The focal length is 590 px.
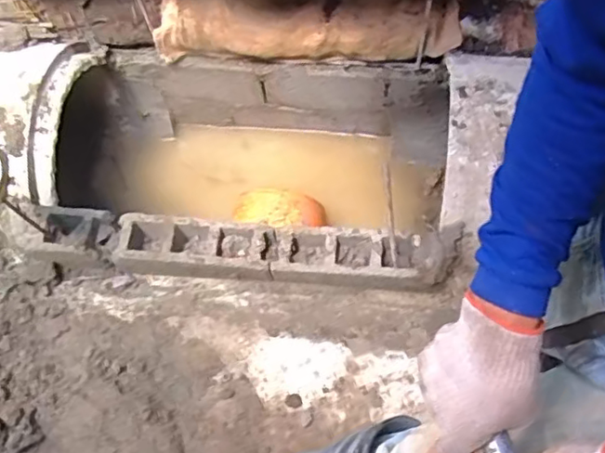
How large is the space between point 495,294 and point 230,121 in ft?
5.81

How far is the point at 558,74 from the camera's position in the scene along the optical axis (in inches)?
16.49

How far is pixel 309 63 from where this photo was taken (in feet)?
5.95

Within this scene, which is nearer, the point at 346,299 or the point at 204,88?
the point at 346,299

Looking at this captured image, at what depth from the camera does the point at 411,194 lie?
2030mm

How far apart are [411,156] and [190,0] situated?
0.86m

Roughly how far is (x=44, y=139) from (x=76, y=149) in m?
0.61

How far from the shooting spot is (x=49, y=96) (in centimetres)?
159.7

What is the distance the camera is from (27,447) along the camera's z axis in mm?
1250

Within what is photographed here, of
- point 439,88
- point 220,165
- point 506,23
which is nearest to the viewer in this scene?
point 506,23

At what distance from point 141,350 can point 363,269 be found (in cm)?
56.6

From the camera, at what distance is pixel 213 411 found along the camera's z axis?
1350 millimetres

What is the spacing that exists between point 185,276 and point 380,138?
3.136ft

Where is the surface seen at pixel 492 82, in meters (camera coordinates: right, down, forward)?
(0.485, -0.369, 1.495)

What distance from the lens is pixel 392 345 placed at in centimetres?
140.4

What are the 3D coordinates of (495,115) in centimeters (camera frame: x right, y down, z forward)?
(47.9, -27.5, 144.8)

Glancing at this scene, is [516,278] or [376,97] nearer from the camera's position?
[516,278]

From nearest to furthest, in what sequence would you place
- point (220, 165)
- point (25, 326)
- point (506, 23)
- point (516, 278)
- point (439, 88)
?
point (516, 278) → point (25, 326) → point (506, 23) → point (439, 88) → point (220, 165)

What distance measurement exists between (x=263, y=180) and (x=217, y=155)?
0.641 ft

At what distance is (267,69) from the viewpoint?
1.88 metres

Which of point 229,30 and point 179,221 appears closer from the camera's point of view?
point 179,221

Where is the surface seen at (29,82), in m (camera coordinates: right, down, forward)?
(-0.714, -0.378, 1.574)

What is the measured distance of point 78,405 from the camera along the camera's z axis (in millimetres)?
1315
